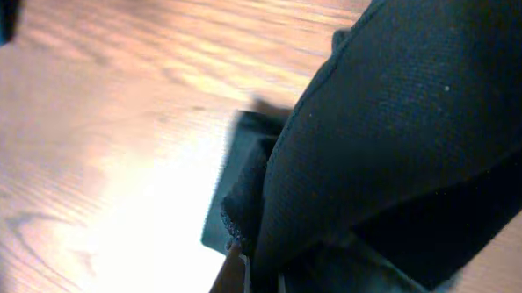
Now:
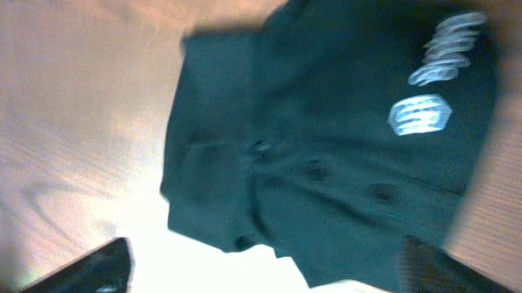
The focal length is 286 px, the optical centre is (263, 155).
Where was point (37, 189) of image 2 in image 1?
[20, 218]
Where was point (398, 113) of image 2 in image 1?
moved
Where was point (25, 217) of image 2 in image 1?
[9, 244]
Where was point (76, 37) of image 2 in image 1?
[56, 78]
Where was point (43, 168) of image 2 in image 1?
[26, 198]
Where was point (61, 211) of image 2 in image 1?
[41, 239]
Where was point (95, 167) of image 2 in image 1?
[72, 197]
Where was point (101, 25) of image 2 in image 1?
[78, 67]
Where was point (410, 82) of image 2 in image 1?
moved
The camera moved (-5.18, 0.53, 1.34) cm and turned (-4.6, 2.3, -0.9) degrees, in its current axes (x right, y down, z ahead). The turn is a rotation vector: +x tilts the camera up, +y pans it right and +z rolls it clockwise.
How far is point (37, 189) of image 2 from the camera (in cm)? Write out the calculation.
Same point in image 1: (20, 218)
Lens distortion: small
Without the rotation = (20, 218) rotated by (4.6, -2.3, 0.9) degrees = (2, 192)
Shift in x = 2 − 37 = -35 px
Pixels from centre = 2 − 263 = -261 px
Depth = (focal length × move right − pixels from centre × move ahead) ÷ shift = (286 × (-5.18) − (-261) × 1.34) ÷ (-35) = (-1481.48 − (-349.74)) ÷ (-35) = -1131.74 ÷ (-35) = 32.3 cm
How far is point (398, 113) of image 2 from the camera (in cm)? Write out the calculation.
Same point in image 1: it moved, so can't triangulate
Depth by eye ≈ 18.5 cm
